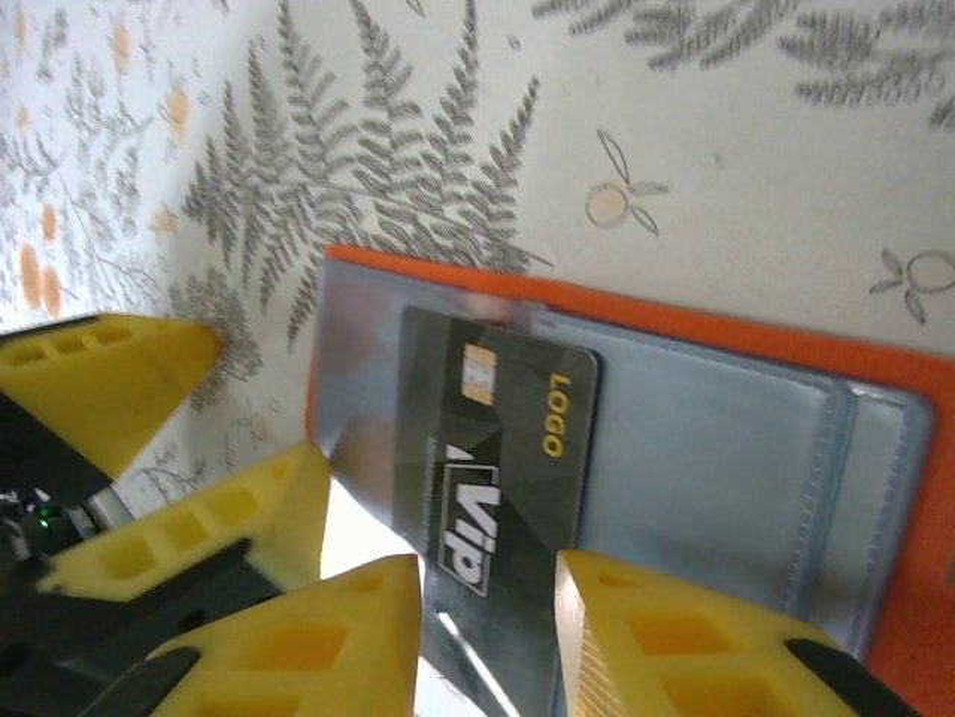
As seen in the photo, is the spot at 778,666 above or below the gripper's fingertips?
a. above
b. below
b
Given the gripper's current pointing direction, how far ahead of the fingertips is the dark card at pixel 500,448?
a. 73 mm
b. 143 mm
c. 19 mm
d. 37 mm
d
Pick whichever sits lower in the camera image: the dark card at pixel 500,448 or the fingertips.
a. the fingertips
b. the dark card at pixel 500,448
a
